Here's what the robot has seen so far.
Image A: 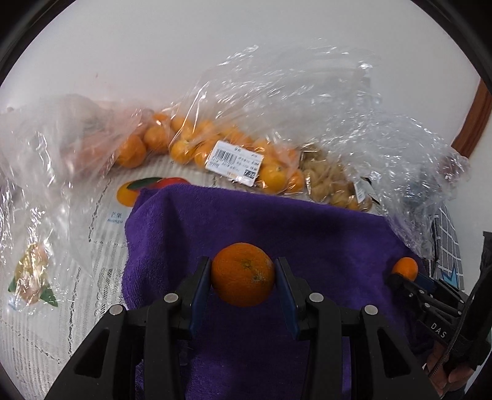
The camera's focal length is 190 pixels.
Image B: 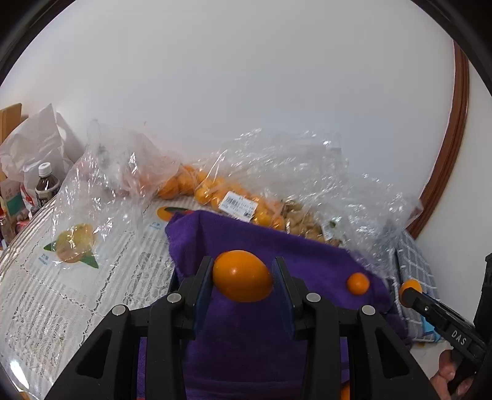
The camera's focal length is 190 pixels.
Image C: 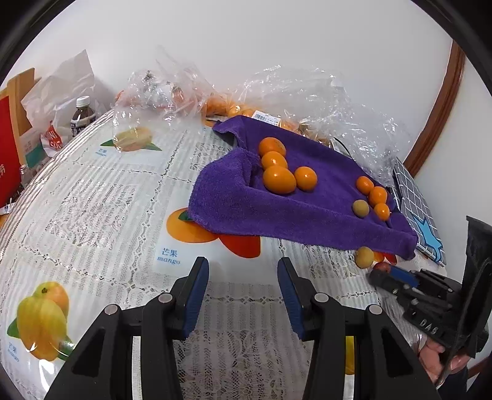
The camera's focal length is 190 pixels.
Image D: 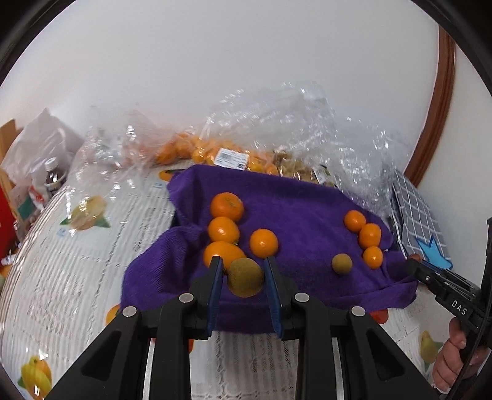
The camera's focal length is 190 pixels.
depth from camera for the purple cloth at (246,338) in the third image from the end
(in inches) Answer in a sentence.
In camera coordinates, the purple cloth at (246,338) in the third image from the end has a depth of 6.2 inches.

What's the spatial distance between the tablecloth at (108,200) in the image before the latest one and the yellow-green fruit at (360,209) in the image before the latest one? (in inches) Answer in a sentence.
The segment joining the tablecloth at (108,200) in the image before the latest one and the yellow-green fruit at (360,209) in the image before the latest one has a length of 12.4 inches.

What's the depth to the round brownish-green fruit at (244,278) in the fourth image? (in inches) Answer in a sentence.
The distance between the lens and the round brownish-green fruit at (244,278) in the fourth image is 4.3 inches.

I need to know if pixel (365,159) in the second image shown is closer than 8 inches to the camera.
Nope.

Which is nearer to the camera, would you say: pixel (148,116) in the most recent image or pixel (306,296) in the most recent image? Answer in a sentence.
Looking at pixel (148,116) in the most recent image and pixel (306,296) in the most recent image, what sits nearer the lens is pixel (306,296) in the most recent image.

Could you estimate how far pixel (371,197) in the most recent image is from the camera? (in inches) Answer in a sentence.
The distance between the lens and pixel (371,197) in the most recent image is 12.1 inches.

